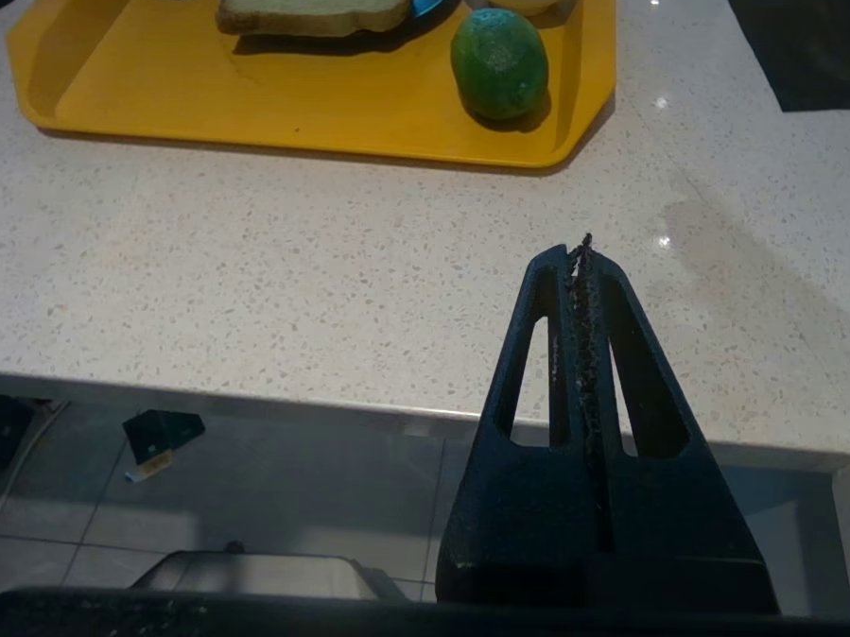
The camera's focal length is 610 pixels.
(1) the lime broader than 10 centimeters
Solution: no
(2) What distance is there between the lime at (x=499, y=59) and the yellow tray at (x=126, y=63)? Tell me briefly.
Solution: About 30.2 centimeters apart.
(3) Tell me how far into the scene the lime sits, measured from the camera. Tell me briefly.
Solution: Estimated at 37.0 centimeters.
